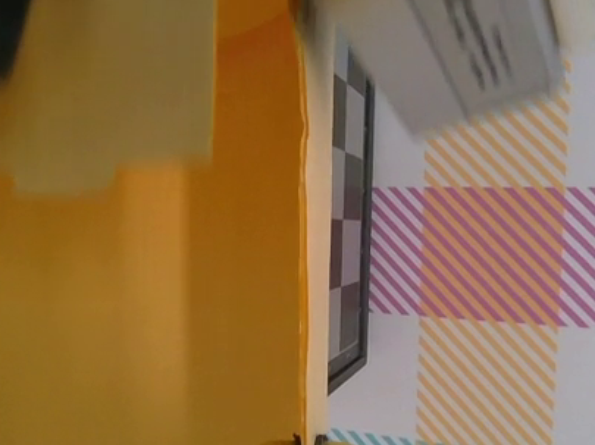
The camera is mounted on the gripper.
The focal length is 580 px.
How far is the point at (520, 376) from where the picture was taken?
371 mm.
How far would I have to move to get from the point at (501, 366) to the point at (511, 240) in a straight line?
84 mm.
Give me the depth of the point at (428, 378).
391 mm.
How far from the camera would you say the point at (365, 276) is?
388 mm.
